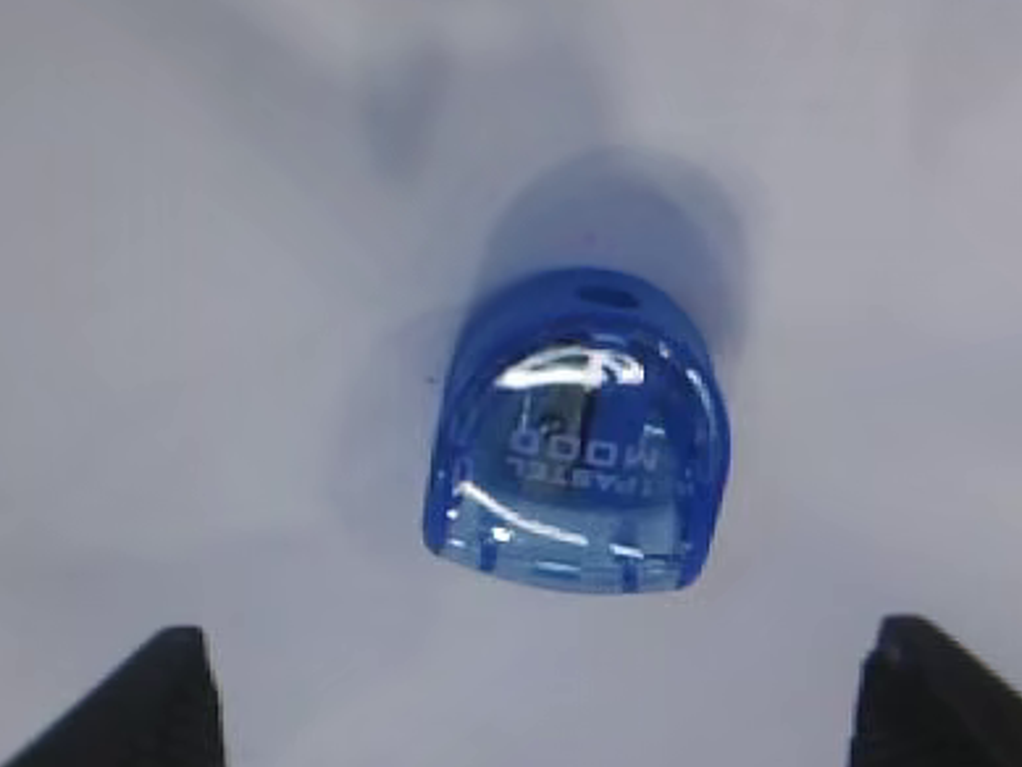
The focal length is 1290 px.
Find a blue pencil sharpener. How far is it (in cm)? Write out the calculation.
Pixel: (581, 445)
Opposite edges: (556, 589), (614, 274)
Size in the image = sqrt((614 - 556)^2 + (589 - 274)^2) = 320 px
True size ≈ 4.0 cm
Depth = focal length * true size / size in the image = 1290 * 4.0 / 320 = 16.1 cm
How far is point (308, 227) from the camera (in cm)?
16.2
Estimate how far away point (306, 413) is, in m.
0.17
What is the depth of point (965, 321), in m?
0.17
